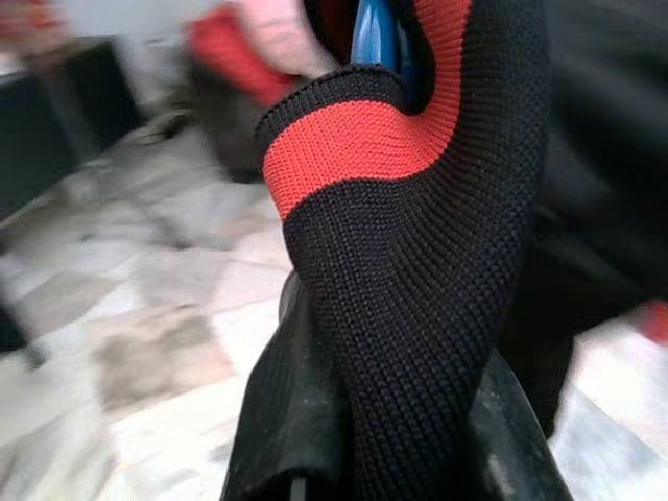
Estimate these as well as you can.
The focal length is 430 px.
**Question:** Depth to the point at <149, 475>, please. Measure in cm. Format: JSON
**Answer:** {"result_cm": 89.1}

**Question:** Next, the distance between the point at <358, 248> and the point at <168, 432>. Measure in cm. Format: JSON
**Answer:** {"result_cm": 105.6}

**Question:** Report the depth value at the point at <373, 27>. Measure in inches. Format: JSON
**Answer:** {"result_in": 3.3}

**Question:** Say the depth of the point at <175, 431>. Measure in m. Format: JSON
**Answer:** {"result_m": 0.954}

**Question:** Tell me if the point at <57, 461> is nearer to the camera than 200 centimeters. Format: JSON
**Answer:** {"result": true}

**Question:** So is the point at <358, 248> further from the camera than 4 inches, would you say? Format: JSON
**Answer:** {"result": false}

